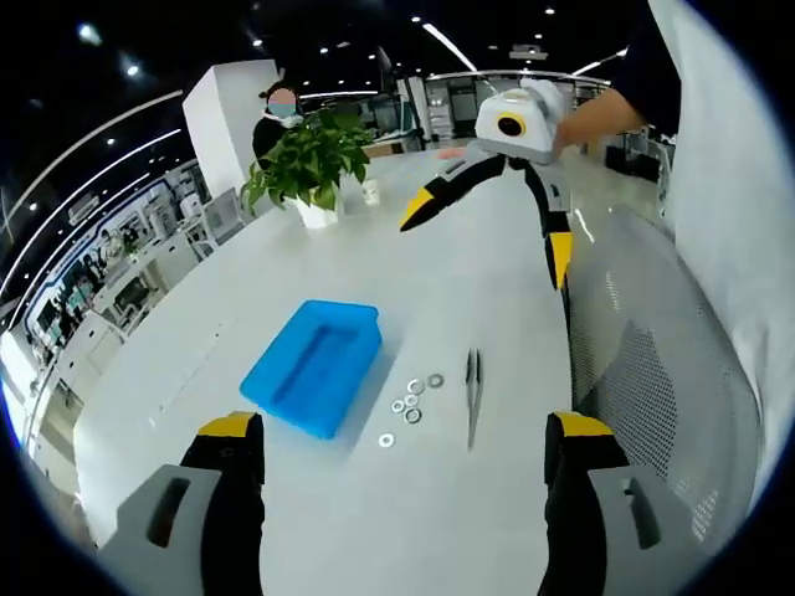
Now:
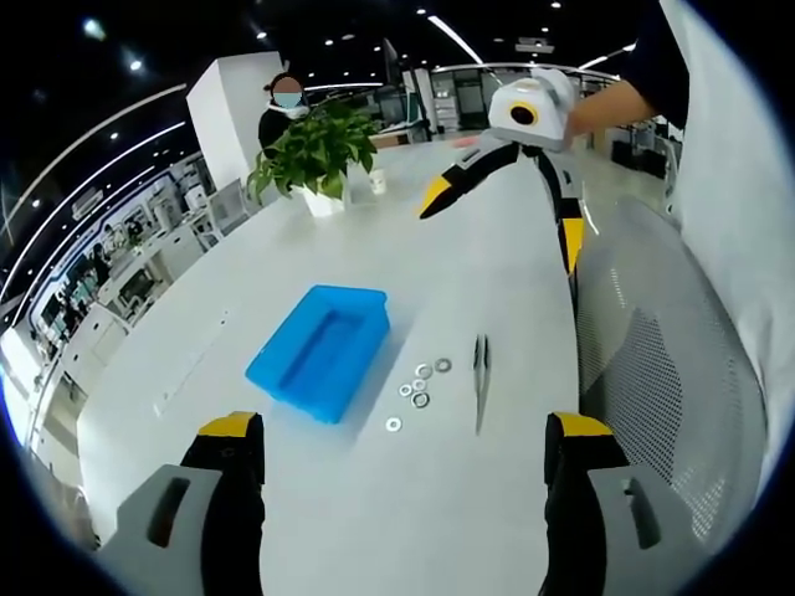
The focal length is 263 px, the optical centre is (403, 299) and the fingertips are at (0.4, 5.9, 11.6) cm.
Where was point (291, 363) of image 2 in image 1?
[285, 377]
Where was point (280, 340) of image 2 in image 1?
[273, 355]
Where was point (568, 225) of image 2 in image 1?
[555, 239]
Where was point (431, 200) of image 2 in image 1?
[412, 213]
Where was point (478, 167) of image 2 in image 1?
[462, 179]
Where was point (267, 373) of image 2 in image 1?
[261, 387]
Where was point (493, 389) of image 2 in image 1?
[485, 403]
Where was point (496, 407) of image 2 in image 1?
[489, 421]
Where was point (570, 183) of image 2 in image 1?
[558, 196]
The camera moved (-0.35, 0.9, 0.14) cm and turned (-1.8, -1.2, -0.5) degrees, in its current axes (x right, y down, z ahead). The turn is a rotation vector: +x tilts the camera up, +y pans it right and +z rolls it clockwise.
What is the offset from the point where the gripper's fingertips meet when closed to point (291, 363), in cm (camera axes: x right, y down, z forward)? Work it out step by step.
In image 1: (285, 377)
Lens distortion: small
Without the rotation = (285, 377) rotated by (1.8, 1.2, 0.5) degrees = (292, 366)
Parallax in y = 366 - 363 = 3 px, too small to triangulate
Estimated depth ≈ 32.6 cm
Right of the camera ≈ -15.1 cm
Down from the camera ≈ 8.6 cm
From the fingertips = (right, down, depth) - fingertips = (-15.1, 8.6, 32.6) - (0.4, 5.9, 11.6) = (-15.5, 2.7, 21.0) cm
Would closing now pinch that exact spot? no
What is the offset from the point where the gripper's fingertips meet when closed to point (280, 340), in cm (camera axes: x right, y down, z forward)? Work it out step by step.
In image 1: (273, 355)
Lens distortion: small
Without the rotation = (273, 355) rotated by (1.8, 1.2, 0.5) degrees = (280, 345)
Parallax in y = 345 - 340 = 5 px, too small to triangulate
Estimated depth ≈ 31.2 cm
Right of the camera ≈ -15.9 cm
Down from the camera ≈ 5.4 cm
From the fingertips = (right, down, depth) - fingertips = (-15.9, 5.4, 31.2) - (0.4, 5.9, 11.6) = (-16.3, -0.5, 19.6) cm
Would closing now pinch that exact spot? no
